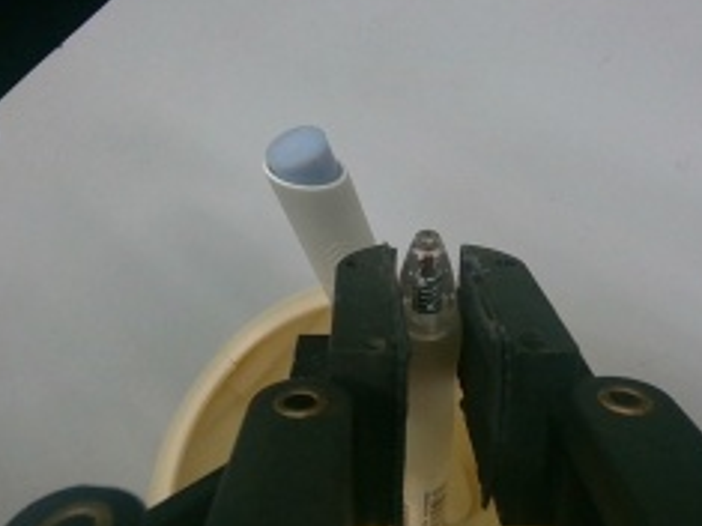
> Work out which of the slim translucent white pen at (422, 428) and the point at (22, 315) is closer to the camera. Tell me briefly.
Closer: the slim translucent white pen at (422, 428)
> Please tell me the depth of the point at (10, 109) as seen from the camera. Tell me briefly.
0.410 metres, roughly.
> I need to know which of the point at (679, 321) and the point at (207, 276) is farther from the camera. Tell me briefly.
The point at (207, 276).
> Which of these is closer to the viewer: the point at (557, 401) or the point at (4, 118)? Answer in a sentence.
Pretty sure it's the point at (557, 401).
